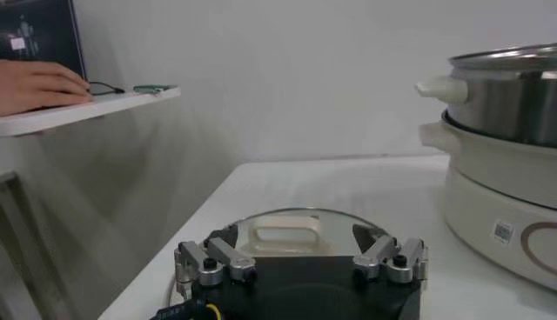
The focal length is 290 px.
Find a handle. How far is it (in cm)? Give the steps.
Position in the image: (446, 88)
Edges: (421, 82), (468, 95)
Size in the image = √((468 - 421)² + (95 - 82)²) = 49 px
Actual size ≈ 5.2 cm
Depth = focal length × actual size / size in the image = 290 × 5.2 / 49 = 30.8 cm
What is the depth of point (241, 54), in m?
0.662
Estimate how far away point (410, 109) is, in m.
0.627
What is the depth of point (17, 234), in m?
0.945
